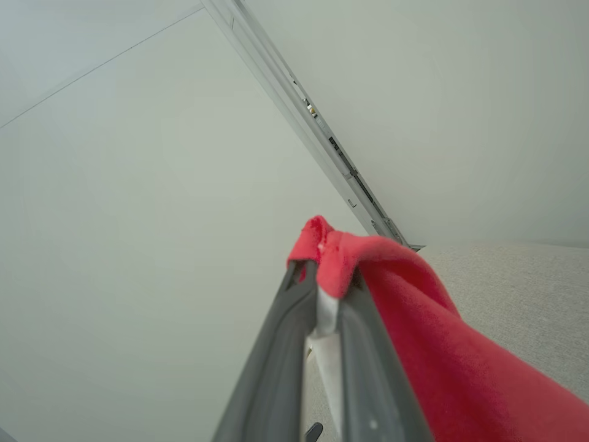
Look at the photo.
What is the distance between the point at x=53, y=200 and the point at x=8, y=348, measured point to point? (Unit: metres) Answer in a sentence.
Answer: The distance of the point at x=53, y=200 from the point at x=8, y=348 is about 0.35 metres.
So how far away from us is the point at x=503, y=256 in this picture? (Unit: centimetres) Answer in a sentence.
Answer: In this image, the depth of the point at x=503, y=256 is roughly 50 centimetres.
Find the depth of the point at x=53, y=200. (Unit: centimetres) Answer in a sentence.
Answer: The distance from the camera to the point at x=53, y=200 is 67 centimetres.
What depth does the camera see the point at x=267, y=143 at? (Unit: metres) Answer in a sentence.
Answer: The point at x=267, y=143 sits 0.75 metres from the camera.
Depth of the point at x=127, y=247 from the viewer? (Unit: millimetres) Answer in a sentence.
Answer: The point at x=127, y=247 sits 708 millimetres from the camera.
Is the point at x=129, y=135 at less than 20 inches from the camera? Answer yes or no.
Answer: no
